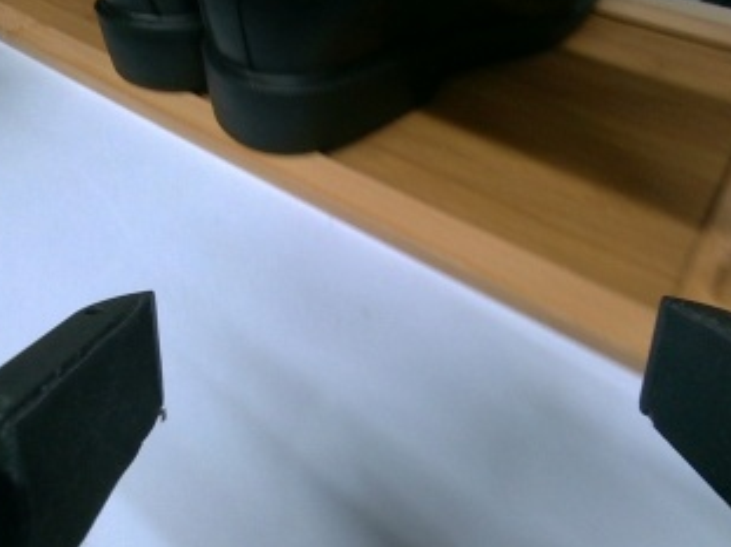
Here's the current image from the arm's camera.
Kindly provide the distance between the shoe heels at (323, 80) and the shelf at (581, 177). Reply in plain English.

It's about 116 millimetres.

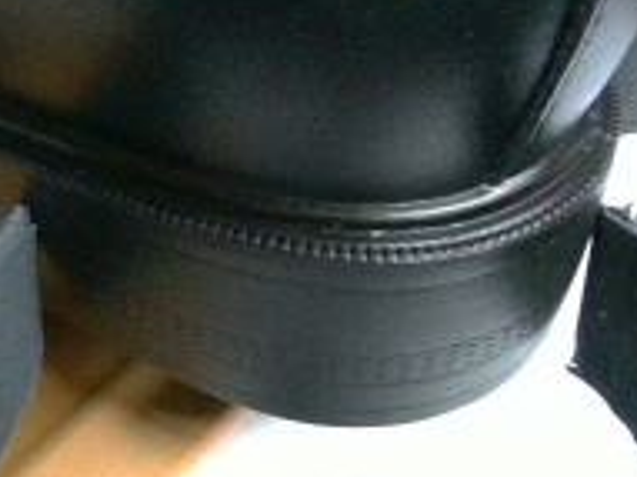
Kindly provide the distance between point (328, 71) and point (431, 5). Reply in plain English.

It's about 11 millimetres.

